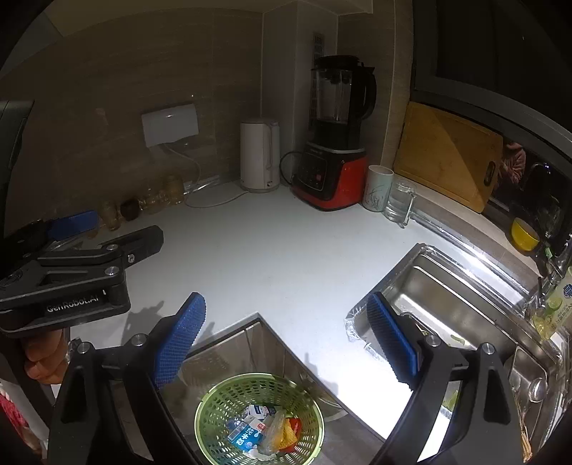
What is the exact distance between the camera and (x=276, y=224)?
0.61 meters

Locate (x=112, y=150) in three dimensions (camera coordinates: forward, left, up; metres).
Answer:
(0.506, 0.558, 0.274)

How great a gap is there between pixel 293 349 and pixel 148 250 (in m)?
0.29

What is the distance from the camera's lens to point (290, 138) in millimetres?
720

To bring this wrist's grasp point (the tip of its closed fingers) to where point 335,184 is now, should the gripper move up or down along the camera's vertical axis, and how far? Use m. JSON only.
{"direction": "up", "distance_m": 0.187}

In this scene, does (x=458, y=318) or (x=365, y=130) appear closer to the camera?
(x=458, y=318)

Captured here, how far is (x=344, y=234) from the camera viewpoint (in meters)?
0.58

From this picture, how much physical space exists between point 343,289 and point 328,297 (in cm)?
3.9

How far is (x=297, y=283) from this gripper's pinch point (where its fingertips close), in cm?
32.1

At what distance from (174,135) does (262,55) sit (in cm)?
45.9

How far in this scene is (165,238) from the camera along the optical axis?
1.791 feet

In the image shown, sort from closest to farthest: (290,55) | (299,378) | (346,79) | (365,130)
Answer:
1. (299,378)
2. (346,79)
3. (290,55)
4. (365,130)

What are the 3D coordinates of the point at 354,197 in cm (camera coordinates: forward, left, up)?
(69.3, -22.5, 12.4)

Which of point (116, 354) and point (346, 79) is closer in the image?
point (116, 354)

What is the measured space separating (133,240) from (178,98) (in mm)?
703

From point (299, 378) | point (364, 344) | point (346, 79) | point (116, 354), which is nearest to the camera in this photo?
point (116, 354)

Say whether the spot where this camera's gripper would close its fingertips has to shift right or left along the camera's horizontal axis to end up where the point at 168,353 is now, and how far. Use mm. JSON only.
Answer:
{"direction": "left", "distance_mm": 51}

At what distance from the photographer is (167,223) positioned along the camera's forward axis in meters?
0.60

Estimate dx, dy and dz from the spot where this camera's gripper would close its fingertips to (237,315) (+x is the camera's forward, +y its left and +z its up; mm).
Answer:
(244, 89, -109)

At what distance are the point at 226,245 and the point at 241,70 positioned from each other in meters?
0.64

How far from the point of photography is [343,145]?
596 mm

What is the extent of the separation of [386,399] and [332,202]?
0.54m

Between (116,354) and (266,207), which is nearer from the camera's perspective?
(116,354)

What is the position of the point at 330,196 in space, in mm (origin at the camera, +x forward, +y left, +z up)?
(644, -133, 116)

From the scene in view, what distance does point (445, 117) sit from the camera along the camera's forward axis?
53.6cm

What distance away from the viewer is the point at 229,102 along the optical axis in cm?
69.0

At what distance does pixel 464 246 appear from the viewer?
521mm
